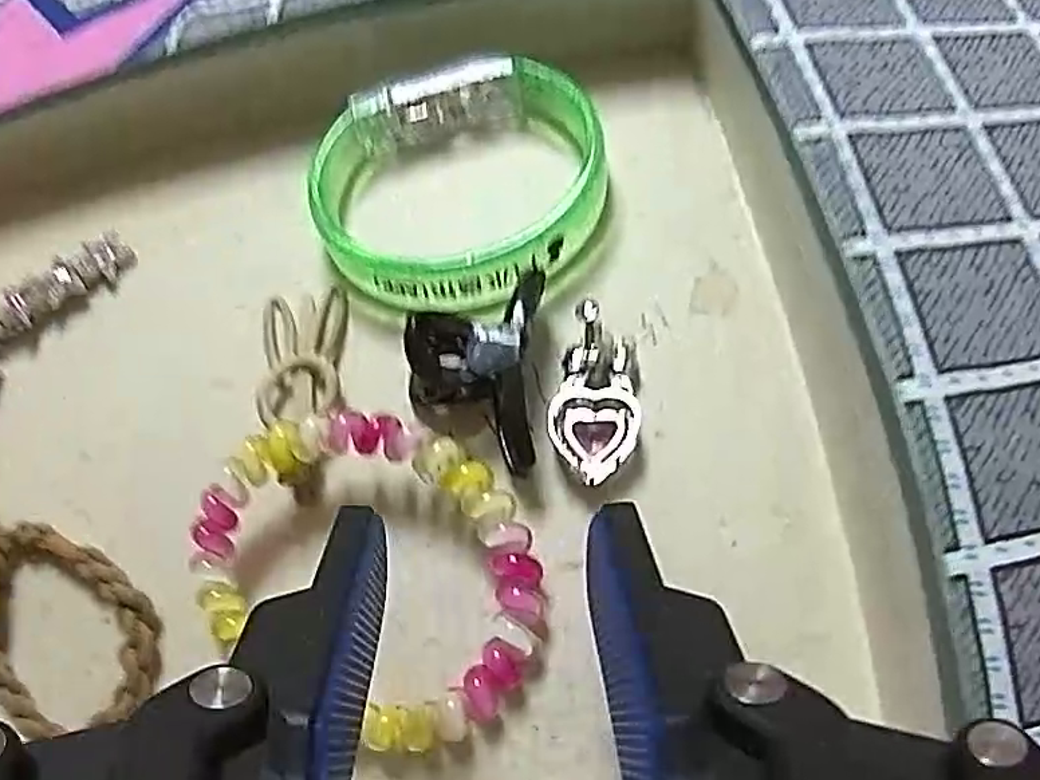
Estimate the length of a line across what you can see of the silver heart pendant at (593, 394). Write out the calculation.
Real span ≈ 1.8 cm
Edges: (551, 394), (641, 394)
Apparent span = 641 - 551 = 90 px
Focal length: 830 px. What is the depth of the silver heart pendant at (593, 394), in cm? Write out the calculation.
Distance from the camera = focal length × real span / apparent span = 830 × 1.8 / 90 = 16.6 cm
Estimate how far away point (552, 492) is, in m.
0.164
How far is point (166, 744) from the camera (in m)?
0.068
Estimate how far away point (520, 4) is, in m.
0.213
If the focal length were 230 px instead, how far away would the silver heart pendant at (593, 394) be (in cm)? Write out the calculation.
Distance from the camera = focal length × real span / apparent span = 230 × 1.8 / 90 = 4.6 cm
